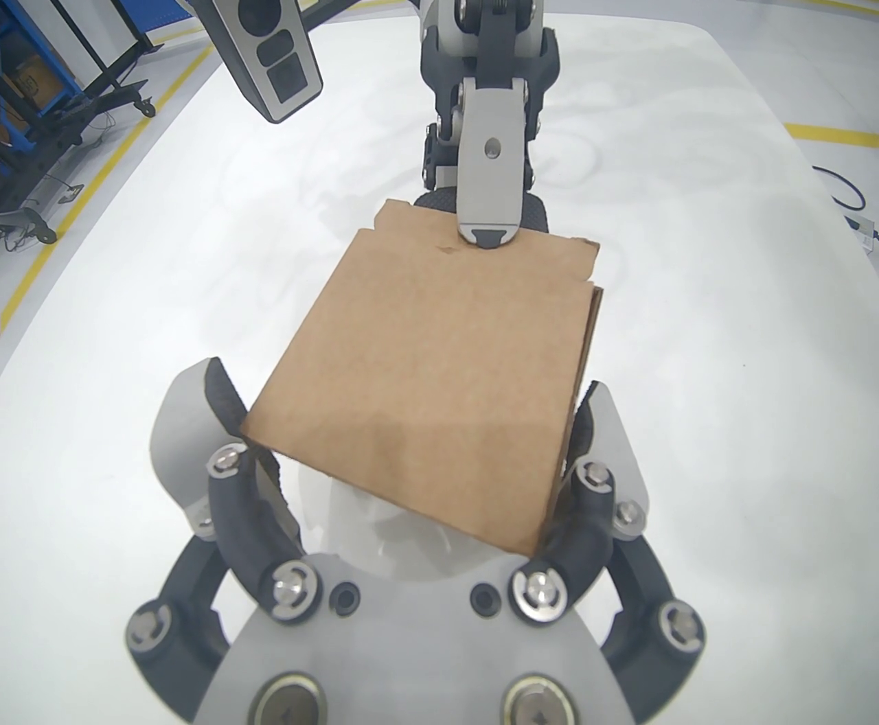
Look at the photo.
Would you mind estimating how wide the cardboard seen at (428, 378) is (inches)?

About 3.3 in.

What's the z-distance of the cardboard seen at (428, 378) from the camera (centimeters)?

Maybe 9.4 cm.

